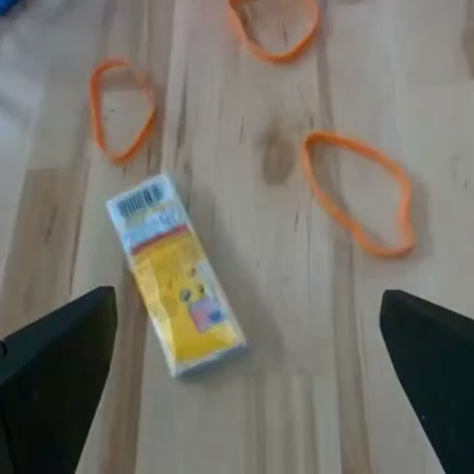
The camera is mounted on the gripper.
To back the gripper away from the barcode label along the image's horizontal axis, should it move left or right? Right.
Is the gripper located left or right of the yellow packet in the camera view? Right.
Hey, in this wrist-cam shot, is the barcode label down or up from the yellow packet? Up.
